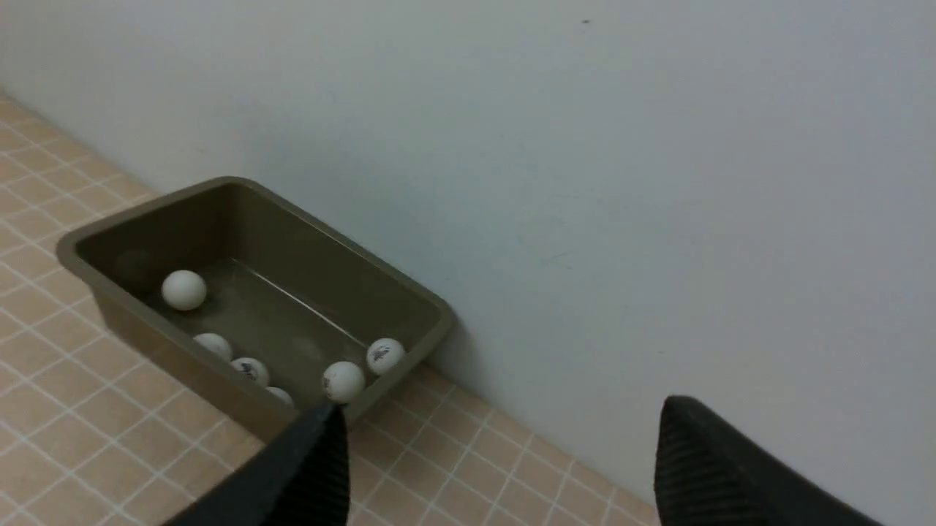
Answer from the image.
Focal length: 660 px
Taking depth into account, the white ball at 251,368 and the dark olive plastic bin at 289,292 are 156 mm apart.
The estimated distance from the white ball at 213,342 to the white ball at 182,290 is 77 mm.
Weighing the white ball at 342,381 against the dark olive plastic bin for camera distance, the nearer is the white ball.
